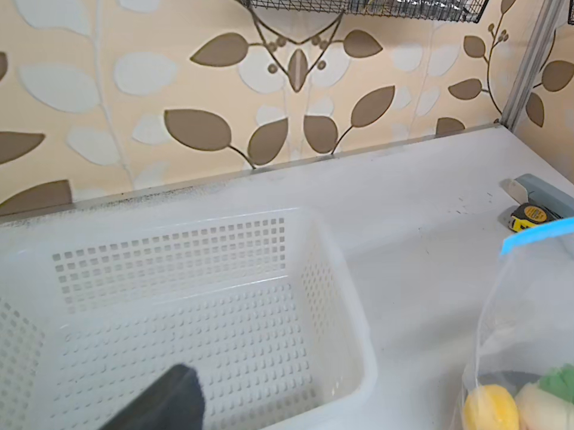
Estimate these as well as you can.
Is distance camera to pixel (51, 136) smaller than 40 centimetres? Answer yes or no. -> No.
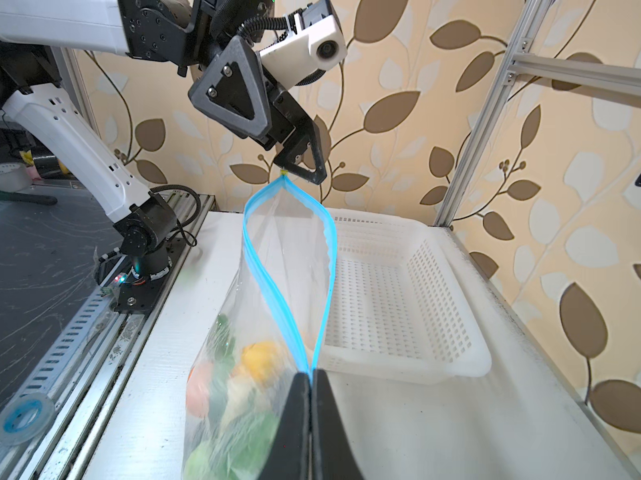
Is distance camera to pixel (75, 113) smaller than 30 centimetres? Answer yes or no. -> No.
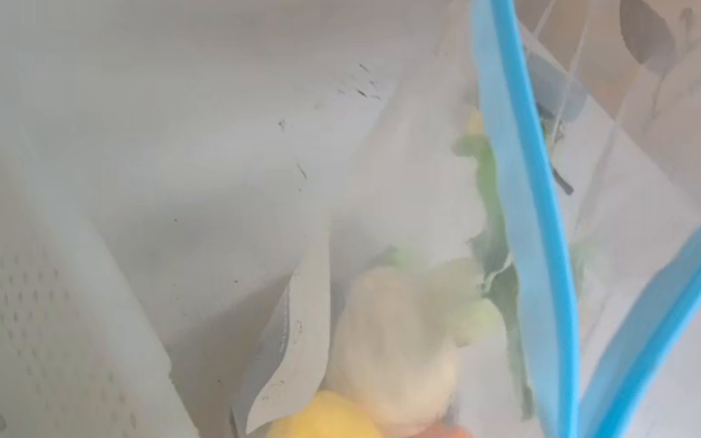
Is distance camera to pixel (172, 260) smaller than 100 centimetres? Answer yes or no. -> Yes.
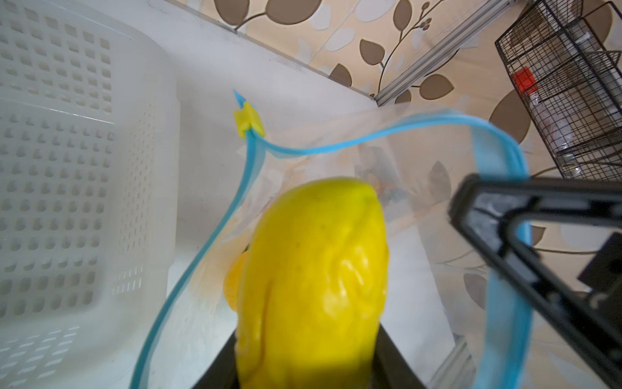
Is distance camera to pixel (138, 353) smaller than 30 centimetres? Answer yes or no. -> Yes.
